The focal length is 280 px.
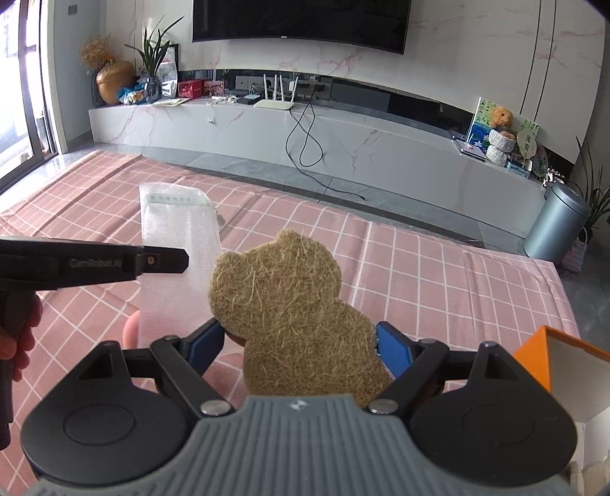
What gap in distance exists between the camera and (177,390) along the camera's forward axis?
6.4 cm

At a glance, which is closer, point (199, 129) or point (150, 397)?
point (150, 397)

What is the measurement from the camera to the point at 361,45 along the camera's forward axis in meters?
1.072

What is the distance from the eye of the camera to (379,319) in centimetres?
29.0

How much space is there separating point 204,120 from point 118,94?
906 mm

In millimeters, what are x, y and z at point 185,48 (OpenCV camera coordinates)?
(-768, -1378, 1382)

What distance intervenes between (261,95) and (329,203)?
0.794 meters

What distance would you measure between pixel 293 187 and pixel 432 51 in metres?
1.022

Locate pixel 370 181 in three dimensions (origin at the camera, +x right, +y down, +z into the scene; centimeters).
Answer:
(33.9, -38.2, 136.7)

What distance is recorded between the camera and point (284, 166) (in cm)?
147.2

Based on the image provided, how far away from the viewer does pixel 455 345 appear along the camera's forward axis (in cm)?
26.6

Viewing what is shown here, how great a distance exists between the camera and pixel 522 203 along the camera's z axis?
1.108 m

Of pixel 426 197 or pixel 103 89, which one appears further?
pixel 103 89

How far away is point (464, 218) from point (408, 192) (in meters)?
0.325

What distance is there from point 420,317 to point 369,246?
125 millimetres

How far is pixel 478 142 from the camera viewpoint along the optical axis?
1217mm

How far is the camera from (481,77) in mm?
1012

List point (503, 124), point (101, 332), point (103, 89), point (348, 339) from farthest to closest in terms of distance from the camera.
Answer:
point (103, 89)
point (503, 124)
point (101, 332)
point (348, 339)

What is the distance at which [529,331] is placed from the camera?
277 mm

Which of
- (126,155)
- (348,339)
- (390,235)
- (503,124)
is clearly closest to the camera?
(348,339)

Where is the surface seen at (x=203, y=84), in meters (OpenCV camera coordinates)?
(-0.646, -1.137, 1.533)

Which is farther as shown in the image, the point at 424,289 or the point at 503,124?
the point at 503,124

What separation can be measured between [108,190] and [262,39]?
4.507 ft
